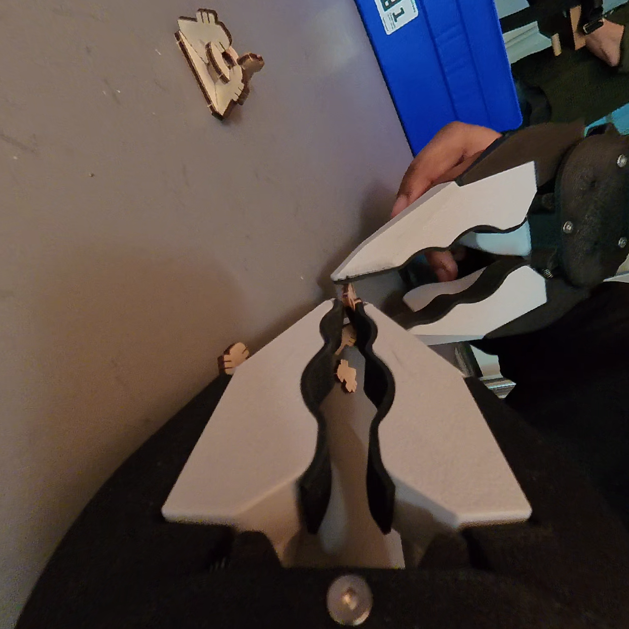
Operator: please estimate depth for the spot at column 295, row 539
a) 0.125 m
b) 0.539 m
c) 0.203 m
d) 0.331 m
Robot: a
Operator: Report the depth value at the spot at column 12, row 479.
a) 0.031 m
b) 0.049 m
c) 0.077 m
d) 0.020 m
Robot: c
Operator: Between the spot at column 12, row 479 and the spot at column 295, row 539, what's the distance?
a) 0.294 m
b) 0.156 m
c) 0.555 m
d) 0.083 m
Robot: d
Operator: Could you tell me how far apart the spot at column 597, row 148 and the spot at column 527, row 81 really are?
a) 1.763 m
b) 1.081 m
c) 2.873 m
d) 0.663 m
Robot: a
